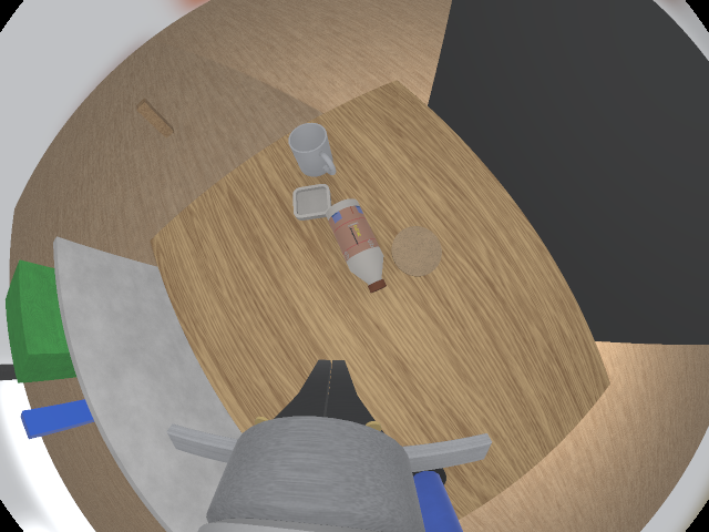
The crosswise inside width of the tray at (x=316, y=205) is 5 centimetres.
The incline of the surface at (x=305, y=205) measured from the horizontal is 0°.
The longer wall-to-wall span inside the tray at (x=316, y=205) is 6 centimetres.
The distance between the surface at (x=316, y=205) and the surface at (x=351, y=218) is 11 centimetres.
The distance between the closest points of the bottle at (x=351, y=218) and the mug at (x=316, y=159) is 7 centimetres.
